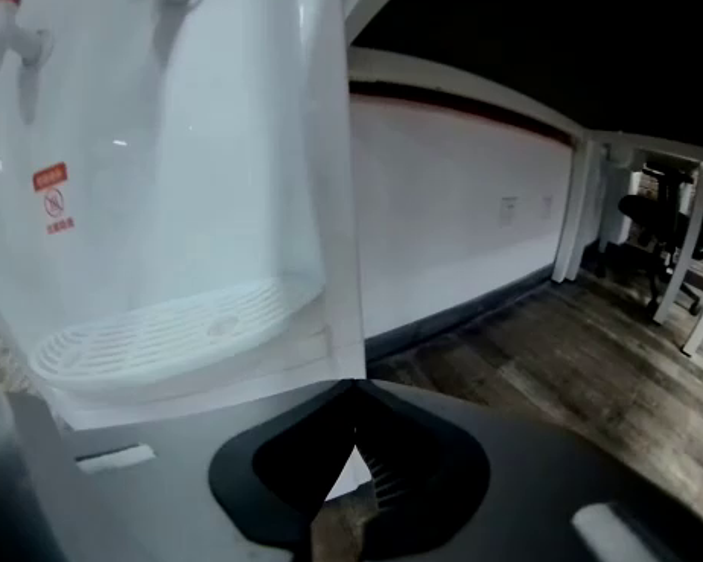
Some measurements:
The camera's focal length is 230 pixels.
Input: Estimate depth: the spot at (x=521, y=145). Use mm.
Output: Approximately 533 millimetres.
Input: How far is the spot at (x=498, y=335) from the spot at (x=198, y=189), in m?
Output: Approximately 0.850 metres.
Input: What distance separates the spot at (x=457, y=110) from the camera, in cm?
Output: Approximately 41.5 centimetres.
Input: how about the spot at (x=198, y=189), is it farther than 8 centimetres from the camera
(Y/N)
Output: Y.
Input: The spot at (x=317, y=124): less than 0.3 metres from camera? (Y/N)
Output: Y.
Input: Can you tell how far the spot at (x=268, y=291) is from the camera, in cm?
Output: Approximately 15.6 centimetres.
